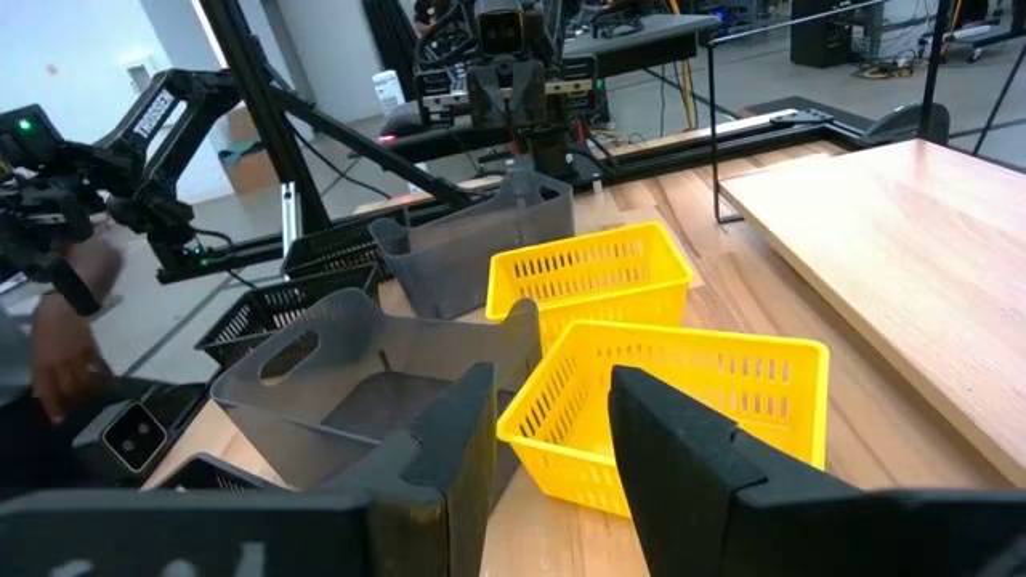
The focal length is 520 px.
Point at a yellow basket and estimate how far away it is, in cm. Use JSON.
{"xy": [611, 274], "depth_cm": 47.7}
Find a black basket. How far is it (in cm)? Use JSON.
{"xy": [268, 306], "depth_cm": 56.1}
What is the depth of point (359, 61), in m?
3.68
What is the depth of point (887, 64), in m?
3.78
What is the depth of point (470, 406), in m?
0.08
